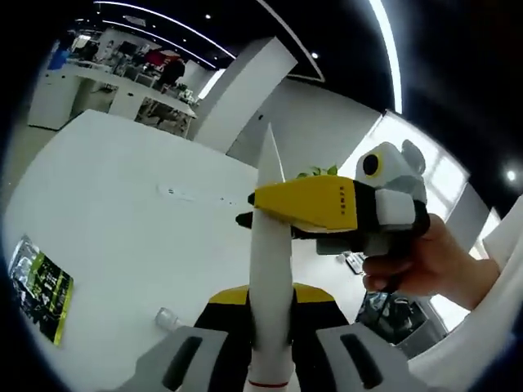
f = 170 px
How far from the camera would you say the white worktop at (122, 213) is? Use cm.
26.3 centimetres

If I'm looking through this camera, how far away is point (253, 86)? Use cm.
220.5 centimetres

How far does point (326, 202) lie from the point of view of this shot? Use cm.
7.2 centimetres

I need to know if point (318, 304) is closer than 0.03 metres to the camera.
no

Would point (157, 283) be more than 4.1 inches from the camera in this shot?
yes

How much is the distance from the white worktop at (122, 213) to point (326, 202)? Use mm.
381 millimetres

